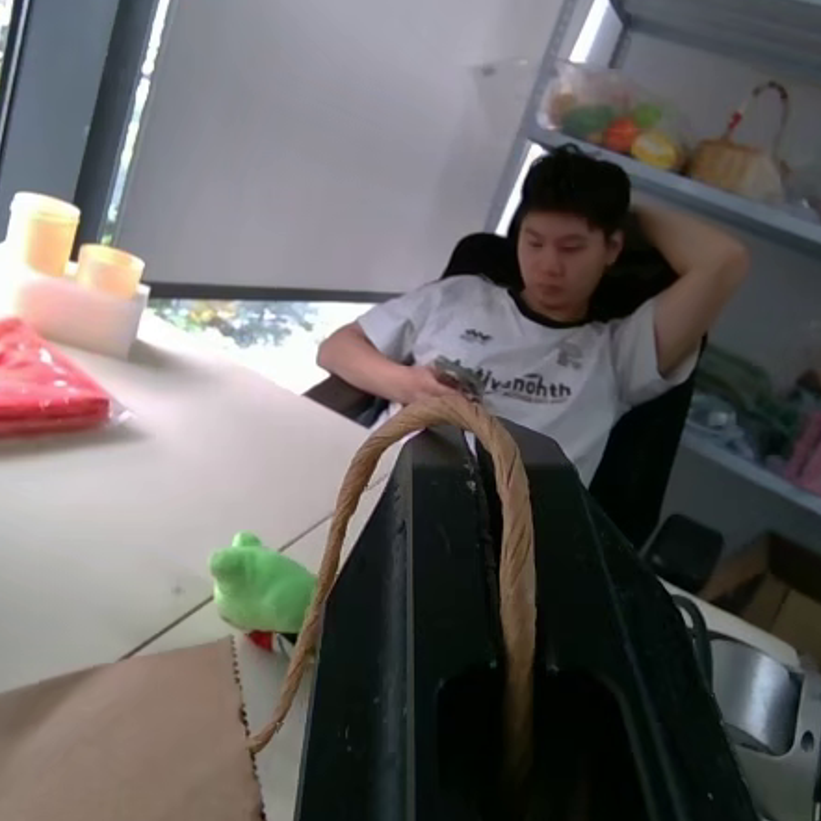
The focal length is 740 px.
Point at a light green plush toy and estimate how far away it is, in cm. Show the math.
Position in the image: (260, 586)
Edge pixels: (234, 625), (279, 554)
Apparent span = √((279 - 234)² + (625 - 554)²) = 84 px
True span ≈ 4.1 cm
Depth = focal length × true span / apparent span = 740 × 4.1 / 84 = 36.1 cm
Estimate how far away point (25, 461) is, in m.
0.483
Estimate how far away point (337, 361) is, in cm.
123.3
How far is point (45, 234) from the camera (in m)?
0.665
